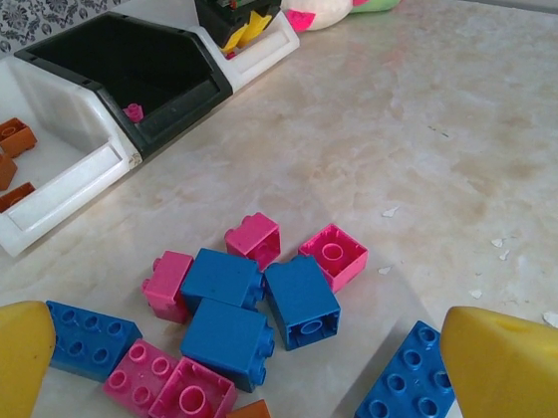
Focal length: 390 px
Q: If the robot kept only the left half of the image, would the blue block at pixel 414,388 still be visible?
A: no
Q: Would moving the gripper rightward in the image take it from the pink brick at pixel 341,256 toward the blue brick at pixel 227,338?
A: no
Q: To approach the blue block at pixel 414,388, should a gripper at the image's centre head left or right in the picture?
A: right
Q: Turned a quarter turn clockwise, would the pink brick at pixel 341,256 sit above the blue brick at pixel 227,338 in the picture?
A: no
